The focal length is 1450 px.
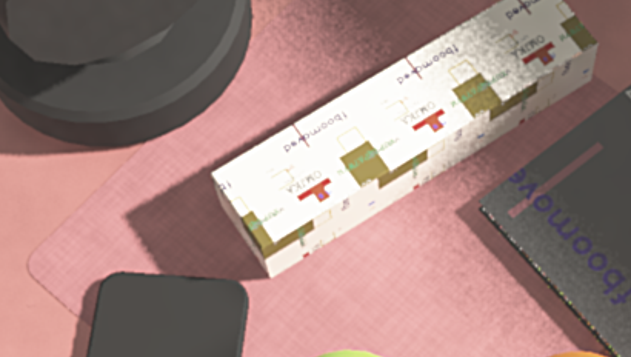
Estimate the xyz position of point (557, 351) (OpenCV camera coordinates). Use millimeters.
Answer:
(114, 81, 674)

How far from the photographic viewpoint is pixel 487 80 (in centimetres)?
69.2

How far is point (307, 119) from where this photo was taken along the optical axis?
0.691 m

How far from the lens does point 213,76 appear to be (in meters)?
0.719

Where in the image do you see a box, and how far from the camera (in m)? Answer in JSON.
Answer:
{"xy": [405, 125], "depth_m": 0.685}

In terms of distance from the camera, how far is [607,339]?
0.663 m

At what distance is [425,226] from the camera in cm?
70.6

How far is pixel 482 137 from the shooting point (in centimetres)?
71.0

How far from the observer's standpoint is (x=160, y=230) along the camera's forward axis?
2.351 feet

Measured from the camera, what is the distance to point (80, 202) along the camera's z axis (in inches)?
28.62
